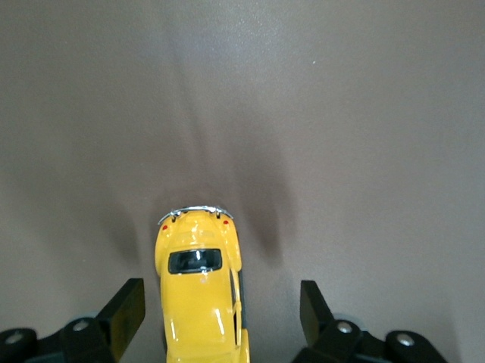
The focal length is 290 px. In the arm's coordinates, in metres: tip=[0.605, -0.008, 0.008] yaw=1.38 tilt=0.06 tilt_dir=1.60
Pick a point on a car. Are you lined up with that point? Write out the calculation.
Car: pixel (198, 253)
Going straight down, the gripper lands at: (224, 289)
Gap right in the image ≈ -0.012 m
Gap up in the image ≈ 0.026 m
Image right, in the arm's axes = (cos(yaw), sin(yaw)) = (cos(1.38), sin(1.38)) = (0.190, 0.982)
Image up, in the arm's axes = (-sin(yaw), cos(yaw)) = (-0.982, 0.190)
Move = gap right * image right + gap up * image up = -0.012 * (0.190, 0.982) + 0.026 * (-0.982, 0.190) = (-0.028, -0.007) m
New position = tip + move = (0.605, -0.008) + (-0.028, -0.007) = (0.577, -0.015) m
Length of the move = sqrt((-0.028)^2 + (-0.007)^2) = 0.029 m
Lined up (within 0.02 m)? 0.029 >= 0.02, so no
